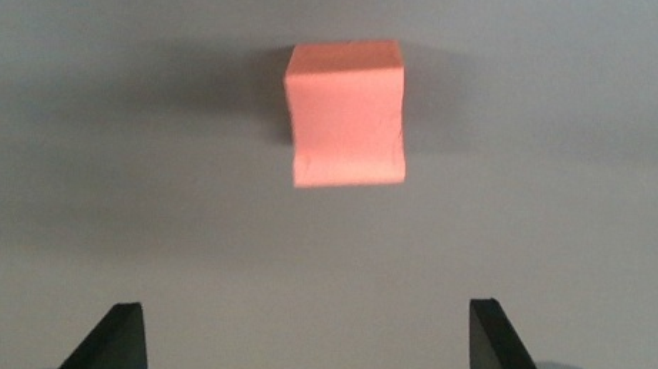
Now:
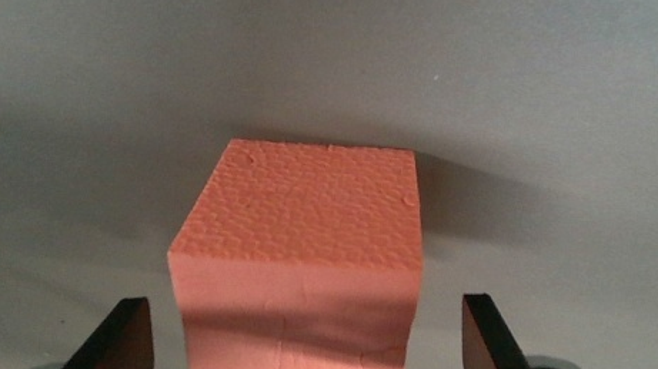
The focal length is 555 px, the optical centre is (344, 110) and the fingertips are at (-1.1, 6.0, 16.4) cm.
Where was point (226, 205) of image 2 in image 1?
[304, 64]
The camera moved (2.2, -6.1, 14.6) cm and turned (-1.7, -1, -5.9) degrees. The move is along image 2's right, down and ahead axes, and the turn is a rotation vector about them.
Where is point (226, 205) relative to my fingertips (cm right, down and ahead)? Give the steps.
Same point in image 1: (304, 64)
Lens distortion: small
Without the rotation = (304, 64) rotated by (1.7, 1, 5.9) degrees = (319, 44)
Parallax in y = 44 − 205 = -161 px
Pixels from centre = 44 − 110 = -66 px
Depth = (focal length × move down − pixels from centre × move ahead) / parallax = (555 × (-6.1) − (-66) × 14.6) / (-161) = (-3385.5 − (-963.6)) / (-161) = -2421.9 / (-161) = 15.0 cm
Right of the camera = (x − centre x) × depth / focal length = (226 − 344) × 15.0 / 555 = -3.2 cm
Down from the camera = (y − centre y) × depth / focal length = (205 − 110) × 15.0 / 555 = 2.6 cm
From the fingertips = (right, down, depth) − fingertips = (-3.2, 2.6, 15.0) − (-1.1, 6.0, 16.4) = (-2.1, -3.4, -1.4) cm
Is that point where the fingertips would close? no
